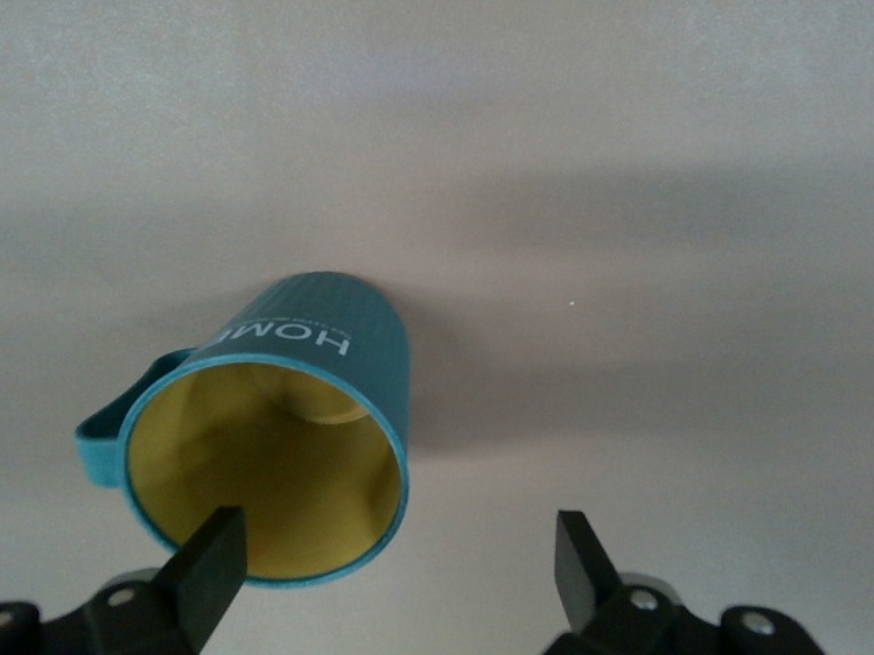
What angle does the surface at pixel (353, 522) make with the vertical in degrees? 3 degrees
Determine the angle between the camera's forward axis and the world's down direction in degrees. 21 degrees
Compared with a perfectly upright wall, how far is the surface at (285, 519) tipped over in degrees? 2 degrees
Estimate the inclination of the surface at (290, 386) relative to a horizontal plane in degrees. 1 degree
